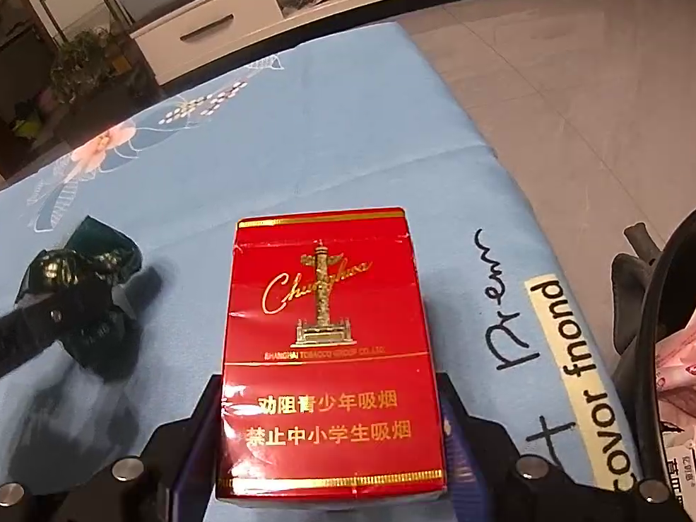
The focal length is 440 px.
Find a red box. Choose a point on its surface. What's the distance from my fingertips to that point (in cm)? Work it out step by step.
Where the fingertips would meet: pixel (337, 394), depth ≈ 12.9 cm
Red box: pixel (330, 397), depth ≈ 10.5 cm
Ahead = object depth - fingertip depth = 10.5 - 12.9 = -2.4 cm
Right of the fingertips ≈ -0.2 cm
Down from the fingertips ≈ -0.6 cm
Total distance = √(ahead² + right² + down²) = √((-2.4)² + (-0.2)² + (-0.6)²) = 2.5 cm
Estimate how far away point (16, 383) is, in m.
0.23
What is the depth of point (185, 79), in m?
1.67
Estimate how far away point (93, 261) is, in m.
0.20
